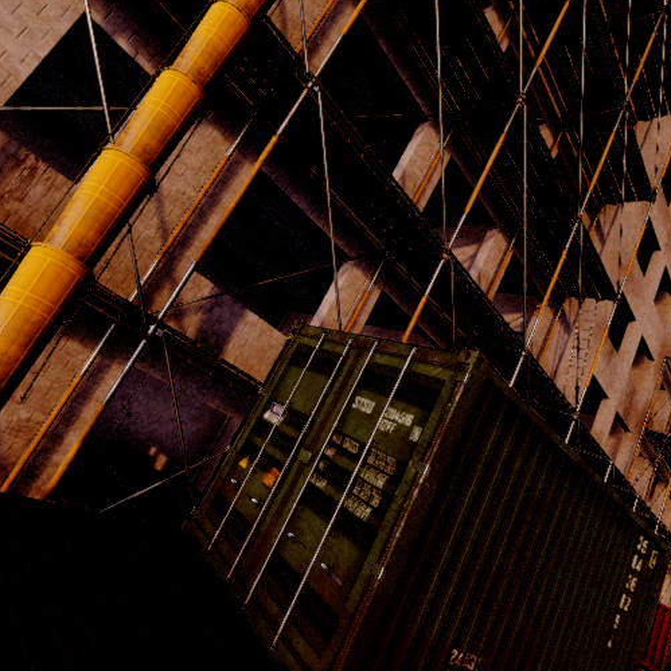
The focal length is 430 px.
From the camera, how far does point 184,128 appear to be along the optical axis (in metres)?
3.72

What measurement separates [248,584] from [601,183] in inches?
673

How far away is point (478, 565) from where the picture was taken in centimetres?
367

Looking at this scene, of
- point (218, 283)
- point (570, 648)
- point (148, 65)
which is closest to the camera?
point (570, 648)

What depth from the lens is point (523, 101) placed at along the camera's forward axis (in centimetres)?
928

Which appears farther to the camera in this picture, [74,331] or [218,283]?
[218,283]

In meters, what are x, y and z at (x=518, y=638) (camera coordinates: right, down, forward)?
(1.68, 2.81, 4.32)

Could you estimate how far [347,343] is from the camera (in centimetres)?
436

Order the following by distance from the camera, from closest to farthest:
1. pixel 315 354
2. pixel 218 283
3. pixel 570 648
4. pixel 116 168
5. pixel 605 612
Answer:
pixel 116 168, pixel 315 354, pixel 570 648, pixel 605 612, pixel 218 283

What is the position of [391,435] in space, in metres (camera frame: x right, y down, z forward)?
(0.43, 0.78, 3.51)

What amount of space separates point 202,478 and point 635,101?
21.3m

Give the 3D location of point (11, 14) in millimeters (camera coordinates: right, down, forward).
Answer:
(-4046, -4010, 4849)

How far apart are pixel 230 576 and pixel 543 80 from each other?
15198 mm

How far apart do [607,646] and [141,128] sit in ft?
25.4

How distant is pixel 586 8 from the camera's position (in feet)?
35.5

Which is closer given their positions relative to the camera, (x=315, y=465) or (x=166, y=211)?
(x=315, y=465)

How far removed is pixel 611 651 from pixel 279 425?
17.0ft

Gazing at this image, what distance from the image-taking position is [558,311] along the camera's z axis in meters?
15.3

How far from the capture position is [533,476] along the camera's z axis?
4.15 metres

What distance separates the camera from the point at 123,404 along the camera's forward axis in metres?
14.1

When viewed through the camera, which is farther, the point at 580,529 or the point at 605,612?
the point at 605,612

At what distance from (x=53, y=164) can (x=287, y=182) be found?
8.59 meters

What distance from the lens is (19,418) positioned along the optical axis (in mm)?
5601
